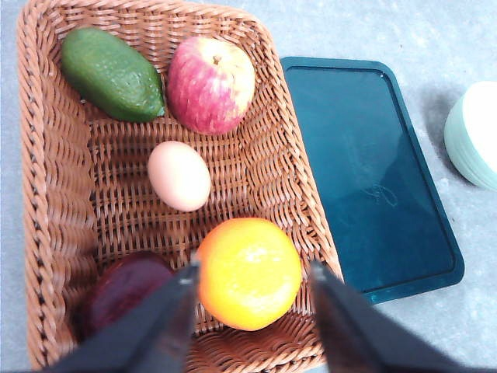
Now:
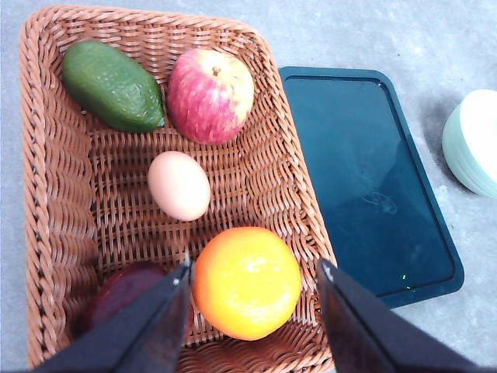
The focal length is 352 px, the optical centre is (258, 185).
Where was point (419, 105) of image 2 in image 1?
[421, 97]
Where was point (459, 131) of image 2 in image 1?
[461, 124]
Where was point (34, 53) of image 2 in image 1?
[32, 40]
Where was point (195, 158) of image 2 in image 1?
[195, 149]
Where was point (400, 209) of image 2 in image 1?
[401, 201]
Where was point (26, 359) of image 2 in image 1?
[25, 347]
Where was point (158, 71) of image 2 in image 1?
[158, 59]
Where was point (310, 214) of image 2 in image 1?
[310, 205]
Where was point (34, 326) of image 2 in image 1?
[34, 315]
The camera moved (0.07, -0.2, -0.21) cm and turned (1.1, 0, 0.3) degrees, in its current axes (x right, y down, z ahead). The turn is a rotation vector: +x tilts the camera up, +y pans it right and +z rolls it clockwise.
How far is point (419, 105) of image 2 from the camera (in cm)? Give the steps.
Same point in image 1: (421, 97)
Lens distortion: small
Corrected for the turn = (421, 97) rotated by (-1.1, 0, -0.3) degrees = (420, 103)
Disparity in y = 103 - 105 = -2 px, too small to triangulate
Depth: about 46.5 cm
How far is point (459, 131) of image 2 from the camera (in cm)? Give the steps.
Same point in image 1: (461, 124)
Lens distortion: small
Corrected for the turn = (461, 124) rotated by (-1.1, 0, -0.3) degrees = (460, 130)
Disparity in x = 460 - 459 = 1 px, too small to triangulate
Depth: about 41.7 cm
